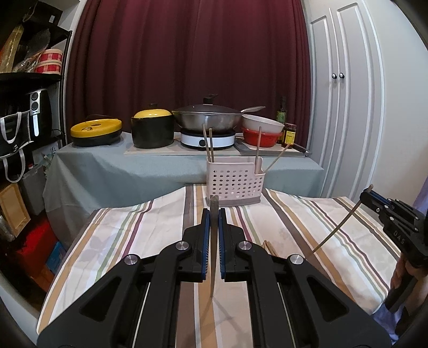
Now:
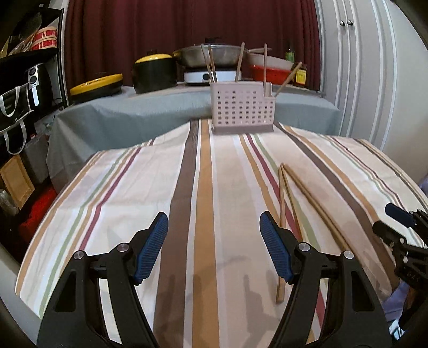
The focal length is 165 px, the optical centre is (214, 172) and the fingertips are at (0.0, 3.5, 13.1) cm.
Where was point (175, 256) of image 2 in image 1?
[186, 315]
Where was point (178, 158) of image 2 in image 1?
[179, 232]
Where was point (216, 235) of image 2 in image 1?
[213, 300]
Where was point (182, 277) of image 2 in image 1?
[192, 329]
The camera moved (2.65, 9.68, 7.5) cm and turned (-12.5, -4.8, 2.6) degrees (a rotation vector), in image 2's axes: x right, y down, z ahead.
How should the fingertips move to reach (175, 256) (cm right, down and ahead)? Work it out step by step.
Match in image 1: (186, 315)
Lens distortion: too large to triangulate
Estimated depth ≈ 16.8 cm
Right of the camera ≈ -4.4 cm
Down from the camera ≈ 9.6 cm
From the fingertips = (right, down, depth) − fingertips = (-4.4, 9.6, 16.8) − (0.0, 3.5, 13.1) = (-4.4, 6.1, 3.7) cm
Would the fingertips close on that exact spot? no
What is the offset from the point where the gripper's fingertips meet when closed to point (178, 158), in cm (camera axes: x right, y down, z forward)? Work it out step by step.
Match in image 1: (179, 232)
Lens distortion: too large to triangulate
Estimated depth ≈ 35.6 cm
Right of the camera ≈ -7.8 cm
Down from the camera ≈ -3.2 cm
From the fingertips = (right, down, depth) − fingertips = (-7.8, -3.2, 35.6) − (0.0, 3.5, 13.1) = (-7.8, -6.7, 22.5) cm
Would the fingertips close on that exact spot? no
